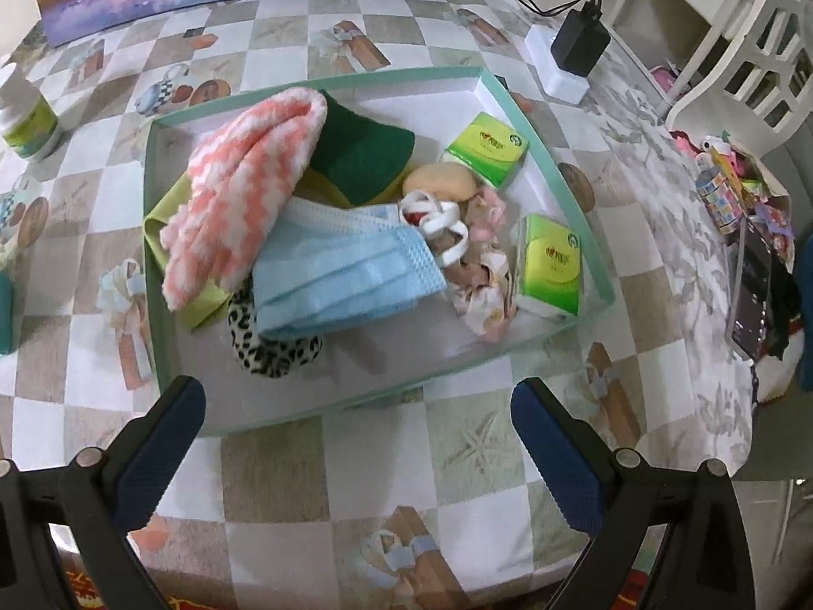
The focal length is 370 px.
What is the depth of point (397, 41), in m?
0.33
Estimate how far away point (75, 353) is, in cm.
19.9
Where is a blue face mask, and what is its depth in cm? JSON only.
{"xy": [329, 268], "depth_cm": 16.1}
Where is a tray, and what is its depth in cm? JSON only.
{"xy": [373, 360], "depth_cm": 21.1}
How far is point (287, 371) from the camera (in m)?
0.19
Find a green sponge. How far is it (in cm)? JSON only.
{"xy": [359, 160], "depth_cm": 22.8}
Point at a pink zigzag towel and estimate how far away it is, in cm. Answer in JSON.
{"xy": [243, 173], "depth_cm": 17.8}
